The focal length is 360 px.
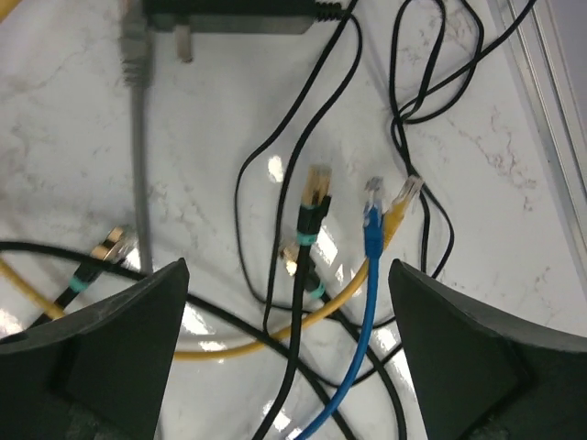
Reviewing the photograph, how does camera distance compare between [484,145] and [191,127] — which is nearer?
[191,127]

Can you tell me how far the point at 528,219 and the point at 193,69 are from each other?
0.231 meters

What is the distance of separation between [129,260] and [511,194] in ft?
0.789

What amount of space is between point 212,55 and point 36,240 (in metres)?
0.136

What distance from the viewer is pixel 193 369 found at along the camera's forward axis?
0.228 m

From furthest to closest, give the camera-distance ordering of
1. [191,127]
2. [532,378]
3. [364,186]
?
[364,186] → [191,127] → [532,378]

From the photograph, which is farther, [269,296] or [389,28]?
[269,296]

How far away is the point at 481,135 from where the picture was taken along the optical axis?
0.217 metres

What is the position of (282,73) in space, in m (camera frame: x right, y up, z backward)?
(-0.005, 0.077, -0.188)

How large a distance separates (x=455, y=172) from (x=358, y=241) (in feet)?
0.242

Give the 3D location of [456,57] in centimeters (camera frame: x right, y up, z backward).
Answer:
(9.3, 9.3, -20.1)

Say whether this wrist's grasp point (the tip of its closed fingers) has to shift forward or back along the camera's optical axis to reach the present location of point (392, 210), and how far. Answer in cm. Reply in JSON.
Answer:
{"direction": "forward", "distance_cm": 3.9}

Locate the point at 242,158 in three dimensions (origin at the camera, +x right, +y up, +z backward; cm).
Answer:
(-2.7, 3.4, -19.7)

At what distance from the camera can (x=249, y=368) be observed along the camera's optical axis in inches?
9.25

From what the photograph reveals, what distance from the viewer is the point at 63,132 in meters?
0.179

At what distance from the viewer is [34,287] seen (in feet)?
0.648

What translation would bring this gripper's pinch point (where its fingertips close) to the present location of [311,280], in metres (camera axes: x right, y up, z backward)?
(0.014, -0.015, -0.064)

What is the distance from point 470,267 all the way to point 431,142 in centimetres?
9.3

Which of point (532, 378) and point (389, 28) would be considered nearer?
point (532, 378)

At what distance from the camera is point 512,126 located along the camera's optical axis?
0.718ft

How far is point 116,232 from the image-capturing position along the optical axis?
0.621ft

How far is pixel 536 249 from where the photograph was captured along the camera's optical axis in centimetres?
24.9

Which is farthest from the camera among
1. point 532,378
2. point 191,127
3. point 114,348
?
point 191,127

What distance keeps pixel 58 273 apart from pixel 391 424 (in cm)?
25.2

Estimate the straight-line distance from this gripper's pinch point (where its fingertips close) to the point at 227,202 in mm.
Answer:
70

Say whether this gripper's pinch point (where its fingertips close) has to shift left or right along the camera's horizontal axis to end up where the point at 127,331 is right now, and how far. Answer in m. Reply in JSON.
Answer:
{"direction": "left", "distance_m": 0.042}

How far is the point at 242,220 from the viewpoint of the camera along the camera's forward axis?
0.678ft
